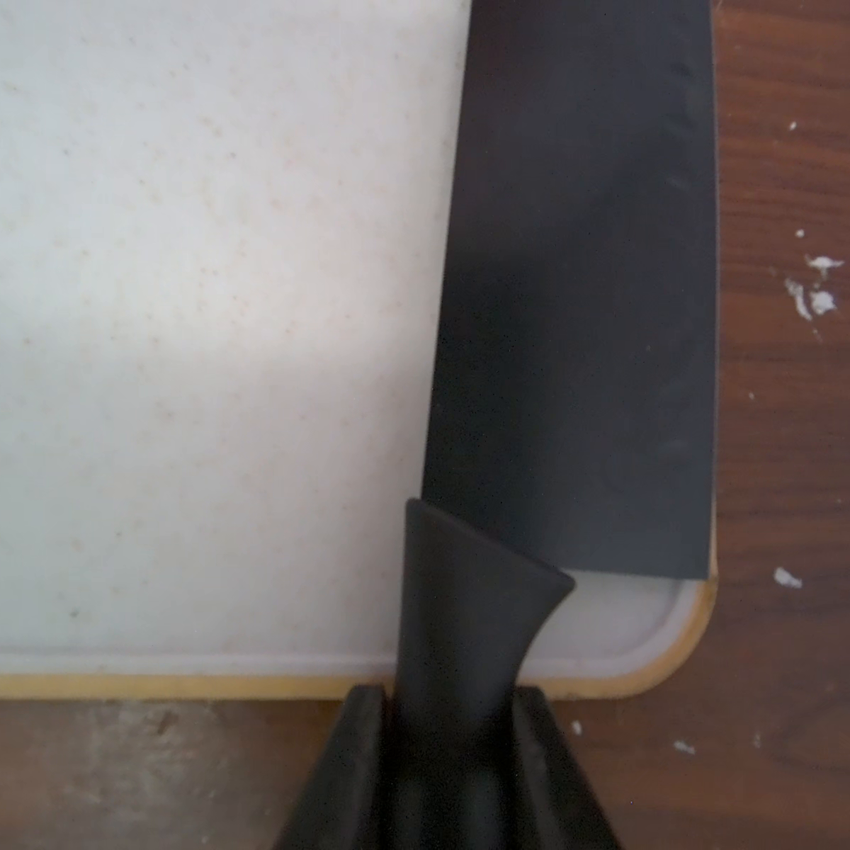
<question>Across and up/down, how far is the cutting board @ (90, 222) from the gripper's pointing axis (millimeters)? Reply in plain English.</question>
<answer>Move the gripper 76 mm left and 78 mm up.</answer>
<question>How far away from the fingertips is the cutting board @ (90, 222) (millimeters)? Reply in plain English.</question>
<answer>Close to 121 mm.</answer>
